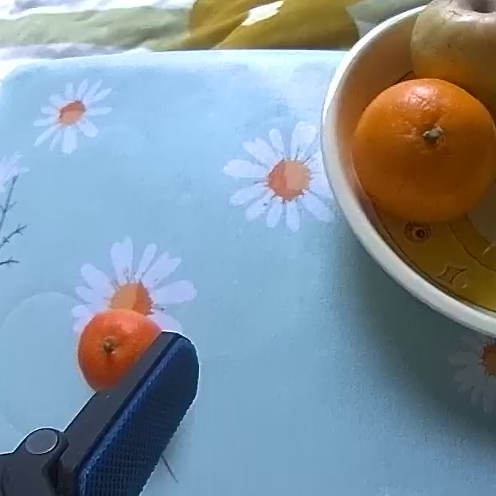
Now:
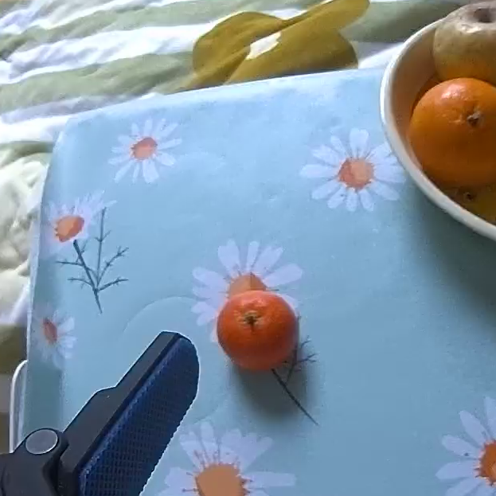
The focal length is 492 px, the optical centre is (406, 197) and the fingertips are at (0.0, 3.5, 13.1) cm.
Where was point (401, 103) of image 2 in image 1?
[353, 101]
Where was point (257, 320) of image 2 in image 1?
[115, 350]
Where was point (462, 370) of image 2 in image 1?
[362, 456]
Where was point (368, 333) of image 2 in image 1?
[254, 387]
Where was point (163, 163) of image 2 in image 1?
[85, 133]
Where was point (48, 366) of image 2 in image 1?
out of view
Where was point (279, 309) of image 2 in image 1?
[144, 341]
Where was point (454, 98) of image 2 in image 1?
[411, 104]
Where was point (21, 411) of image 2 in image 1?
out of view
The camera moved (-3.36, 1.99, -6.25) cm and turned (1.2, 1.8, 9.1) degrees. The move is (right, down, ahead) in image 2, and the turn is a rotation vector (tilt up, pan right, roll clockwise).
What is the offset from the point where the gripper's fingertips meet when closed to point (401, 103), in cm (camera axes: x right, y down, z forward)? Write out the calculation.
Match in image 1: (353, 101)
Lens distortion: small
Without the rotation = (353, 101) rotated by (-1.2, -1.8, -9.1) degrees = (324, 122)
Shift in x = 324 - 401 = -77 px
Pixels from centre = 324 - 406 = -82 px
Depth = (focal length * move right - pixels from centre * move ahead) / shift = (492 * (-3.36) - (-82) * (-6.25)) / (-77) = (-1653.12 - 512.5) / (-77) = -2165.62 / (-77) = 28.1 cm
Right of the camera = (x - centre x) * depth / focal length = (401 - 406) * 28.1 / 492 = -0.3 cm
Down from the camera = (y - centre y) * depth / focal length = (103 - 197) * 28.1 / 492 = -5.4 cm
From the fingertips = (right, down, depth) - fingertips = (-0.3, -5.4, 28.1) - (0.0, 3.5, 13.1) = (-0.3, -8.9, 15.0) cm
Is that point where the fingertips would close? no
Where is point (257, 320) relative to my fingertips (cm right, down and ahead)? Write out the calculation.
Match in image 1: (115, 350)
Lens distortion: too large to triangulate
Depth ≈ 20.8 cm
Right of the camera ≈ -6.7 cm
Down from the camera ≈ 5.5 cm
From the fingertips = (right, down, depth) - fingertips = (-6.7, 5.5, 20.8) - (0.0, 3.5, 13.1) = (-6.7, 2.0, 7.7) cm
Is that point where the fingertips would close? no
